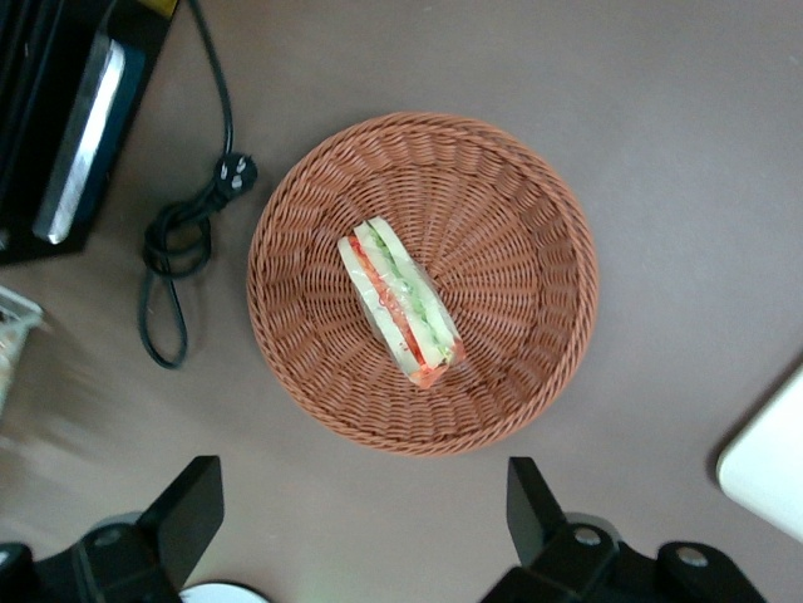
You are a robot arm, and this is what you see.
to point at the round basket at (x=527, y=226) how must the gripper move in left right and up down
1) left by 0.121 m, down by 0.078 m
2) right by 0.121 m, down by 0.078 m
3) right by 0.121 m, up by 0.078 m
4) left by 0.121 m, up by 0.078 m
3) right by 0.121 m, up by 0.078 m
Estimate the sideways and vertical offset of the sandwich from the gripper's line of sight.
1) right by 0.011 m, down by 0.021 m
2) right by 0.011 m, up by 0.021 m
2) right by 0.011 m, up by 0.021 m
